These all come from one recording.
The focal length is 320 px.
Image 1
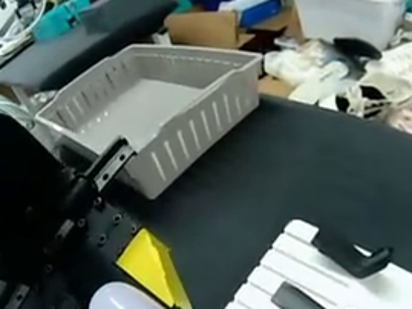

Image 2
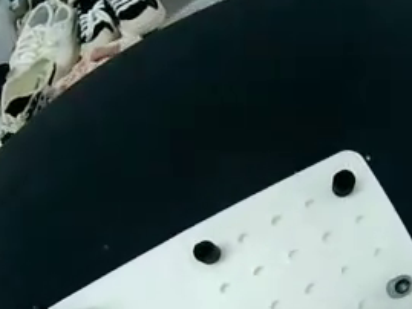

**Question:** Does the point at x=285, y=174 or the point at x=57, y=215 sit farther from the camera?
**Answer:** The point at x=57, y=215.

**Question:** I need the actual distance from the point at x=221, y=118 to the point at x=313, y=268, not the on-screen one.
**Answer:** ~11.5 centimetres.

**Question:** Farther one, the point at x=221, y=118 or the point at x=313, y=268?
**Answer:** The point at x=221, y=118.

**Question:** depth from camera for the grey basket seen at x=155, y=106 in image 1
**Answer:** ~57.1 centimetres.

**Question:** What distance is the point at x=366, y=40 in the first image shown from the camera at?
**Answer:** ~101.7 centimetres.

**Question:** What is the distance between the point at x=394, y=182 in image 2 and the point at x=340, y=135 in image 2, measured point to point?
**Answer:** ~4.3 centimetres.

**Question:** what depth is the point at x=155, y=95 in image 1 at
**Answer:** ~60.4 centimetres.

